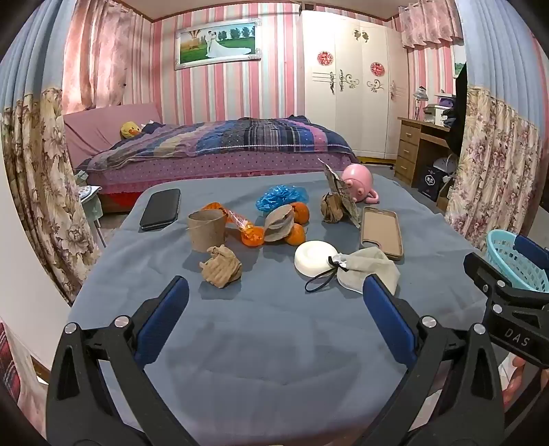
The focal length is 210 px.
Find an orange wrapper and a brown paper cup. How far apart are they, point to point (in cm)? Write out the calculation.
Orange wrapper: at (250, 233), depth ≈ 29.0 cm
Brown paper cup: at (206, 225), depth ≈ 29.2 cm
Offset in the image plane ≈ 6.4 cm
Depth offset = 29.2 − 29.0 = 0.2 cm
Total distance = √(offset in the image plane² + depth offset²) = √(6.4² + 0.2²) = 6.4 cm
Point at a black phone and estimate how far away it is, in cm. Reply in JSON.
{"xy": [161, 212], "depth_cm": 39.2}
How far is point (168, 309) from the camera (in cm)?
8.3
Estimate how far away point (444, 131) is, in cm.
138.1
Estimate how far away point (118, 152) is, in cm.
128.2
